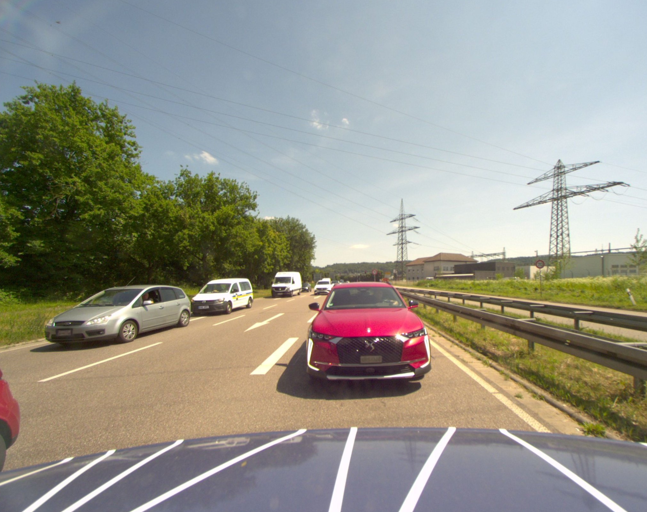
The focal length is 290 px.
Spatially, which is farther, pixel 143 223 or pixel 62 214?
pixel 143 223

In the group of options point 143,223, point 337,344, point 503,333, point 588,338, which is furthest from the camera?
point 143,223

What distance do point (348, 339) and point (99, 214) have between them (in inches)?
808

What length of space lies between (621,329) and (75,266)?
2806 cm

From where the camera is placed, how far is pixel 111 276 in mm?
27861

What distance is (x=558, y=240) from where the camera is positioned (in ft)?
170

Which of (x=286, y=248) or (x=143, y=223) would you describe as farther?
(x=286, y=248)

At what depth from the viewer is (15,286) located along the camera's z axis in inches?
804

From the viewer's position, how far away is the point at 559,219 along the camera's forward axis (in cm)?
5173

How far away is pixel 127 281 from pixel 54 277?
35.8 feet

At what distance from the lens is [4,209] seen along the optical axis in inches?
696

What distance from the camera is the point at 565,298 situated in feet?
66.1

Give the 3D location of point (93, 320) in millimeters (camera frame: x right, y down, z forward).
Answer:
(-5756, 1687, 7935)

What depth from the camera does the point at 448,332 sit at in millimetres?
7714

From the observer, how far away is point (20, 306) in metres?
17.4

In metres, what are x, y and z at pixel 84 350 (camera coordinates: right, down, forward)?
(-6.34, 2.57, 8.33)

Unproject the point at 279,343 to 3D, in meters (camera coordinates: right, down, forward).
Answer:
(-1.16, 2.39, 7.88)

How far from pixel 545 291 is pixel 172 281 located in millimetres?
43117

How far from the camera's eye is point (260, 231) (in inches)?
1372

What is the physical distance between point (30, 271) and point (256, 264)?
20811 mm

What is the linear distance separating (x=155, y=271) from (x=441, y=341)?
31.9 metres

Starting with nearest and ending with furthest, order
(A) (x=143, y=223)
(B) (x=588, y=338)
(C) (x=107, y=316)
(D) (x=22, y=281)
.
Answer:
(B) (x=588, y=338)
(C) (x=107, y=316)
(D) (x=22, y=281)
(A) (x=143, y=223)

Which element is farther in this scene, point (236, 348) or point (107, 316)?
point (107, 316)
